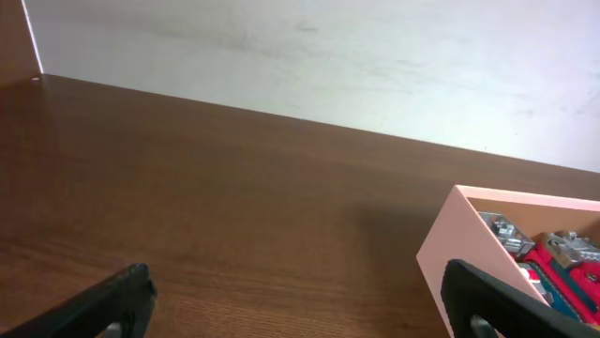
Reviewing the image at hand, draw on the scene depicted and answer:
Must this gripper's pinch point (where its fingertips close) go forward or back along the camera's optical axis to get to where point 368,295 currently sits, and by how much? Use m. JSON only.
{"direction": "forward", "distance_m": 0.200}

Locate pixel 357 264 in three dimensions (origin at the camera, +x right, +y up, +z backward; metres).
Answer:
(0.060, -0.101, -0.326)

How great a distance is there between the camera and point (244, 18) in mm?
541

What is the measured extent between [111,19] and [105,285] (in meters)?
0.65

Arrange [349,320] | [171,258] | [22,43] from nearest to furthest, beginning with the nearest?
[349,320] → [171,258] → [22,43]

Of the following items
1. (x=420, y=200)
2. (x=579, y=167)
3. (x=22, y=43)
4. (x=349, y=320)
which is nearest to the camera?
(x=349, y=320)

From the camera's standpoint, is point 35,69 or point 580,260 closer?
point 580,260

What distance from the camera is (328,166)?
48.5 cm

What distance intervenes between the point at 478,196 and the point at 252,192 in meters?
0.26

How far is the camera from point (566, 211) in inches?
11.71

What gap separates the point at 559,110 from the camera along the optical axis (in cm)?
57.8

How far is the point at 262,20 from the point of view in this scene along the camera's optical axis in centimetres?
54.0

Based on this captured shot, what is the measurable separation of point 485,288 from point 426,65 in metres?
0.56

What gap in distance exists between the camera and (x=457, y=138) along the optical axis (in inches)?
24.56

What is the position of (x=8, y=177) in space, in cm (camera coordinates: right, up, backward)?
(-34.1, -0.9, -35.2)

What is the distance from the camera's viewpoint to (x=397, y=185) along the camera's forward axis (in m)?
0.47

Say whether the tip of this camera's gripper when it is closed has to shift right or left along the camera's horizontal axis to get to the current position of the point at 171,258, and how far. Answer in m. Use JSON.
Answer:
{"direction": "left", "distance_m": 0.125}

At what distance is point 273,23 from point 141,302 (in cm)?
54.4

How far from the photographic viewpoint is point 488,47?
1.746 ft

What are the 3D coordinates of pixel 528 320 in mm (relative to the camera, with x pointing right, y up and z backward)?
(46, -31, -61)

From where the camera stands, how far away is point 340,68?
57.1cm

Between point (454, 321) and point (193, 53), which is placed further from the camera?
point (193, 53)

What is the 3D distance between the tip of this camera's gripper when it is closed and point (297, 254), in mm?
235

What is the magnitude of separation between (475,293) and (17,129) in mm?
589

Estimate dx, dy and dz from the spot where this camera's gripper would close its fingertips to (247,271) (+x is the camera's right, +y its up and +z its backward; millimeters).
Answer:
(-51, -65, -201)

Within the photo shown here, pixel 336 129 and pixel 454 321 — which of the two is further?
pixel 336 129

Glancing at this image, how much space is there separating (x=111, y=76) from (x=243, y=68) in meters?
0.28
